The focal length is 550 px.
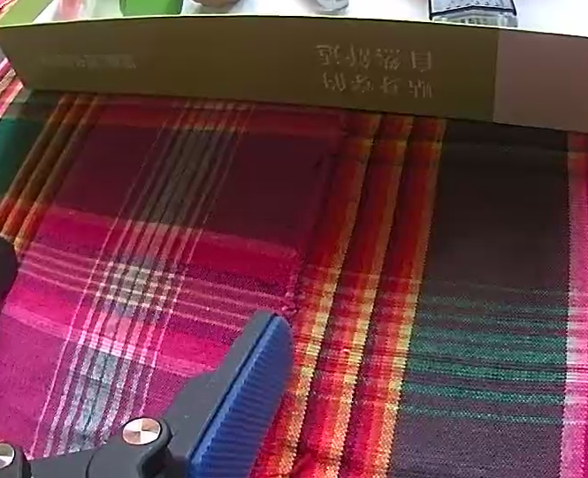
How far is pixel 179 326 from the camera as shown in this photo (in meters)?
0.14

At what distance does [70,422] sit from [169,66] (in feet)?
0.38

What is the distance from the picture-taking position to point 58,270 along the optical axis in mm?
162

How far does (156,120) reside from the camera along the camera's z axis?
0.614 feet

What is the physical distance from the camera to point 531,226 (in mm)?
129

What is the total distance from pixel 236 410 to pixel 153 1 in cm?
16.7

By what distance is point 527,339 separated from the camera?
0.376 ft

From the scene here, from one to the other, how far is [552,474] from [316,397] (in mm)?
54

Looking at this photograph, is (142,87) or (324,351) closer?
(324,351)

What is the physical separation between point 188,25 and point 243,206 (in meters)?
0.06

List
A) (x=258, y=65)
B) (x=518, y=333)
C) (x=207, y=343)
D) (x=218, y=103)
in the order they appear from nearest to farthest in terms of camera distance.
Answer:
(x=518, y=333), (x=207, y=343), (x=258, y=65), (x=218, y=103)

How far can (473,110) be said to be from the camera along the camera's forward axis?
0.14 m

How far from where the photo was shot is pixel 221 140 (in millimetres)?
173

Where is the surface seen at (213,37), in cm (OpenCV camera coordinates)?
(-2.7, -5.9, 15.6)

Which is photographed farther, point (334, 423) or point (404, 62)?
point (404, 62)

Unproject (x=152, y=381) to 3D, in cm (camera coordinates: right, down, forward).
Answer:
(-3.8, 3.6, 13.4)

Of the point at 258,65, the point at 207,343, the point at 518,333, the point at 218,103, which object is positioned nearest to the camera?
the point at 518,333

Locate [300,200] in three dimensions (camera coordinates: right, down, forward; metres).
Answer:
(0.002, -0.011, 0.153)

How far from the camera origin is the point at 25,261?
16.8cm

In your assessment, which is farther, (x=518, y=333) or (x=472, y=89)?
(x=472, y=89)

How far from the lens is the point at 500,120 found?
0.14 metres

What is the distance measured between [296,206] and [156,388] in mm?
63

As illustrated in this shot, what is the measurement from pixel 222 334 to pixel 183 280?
2.1 centimetres
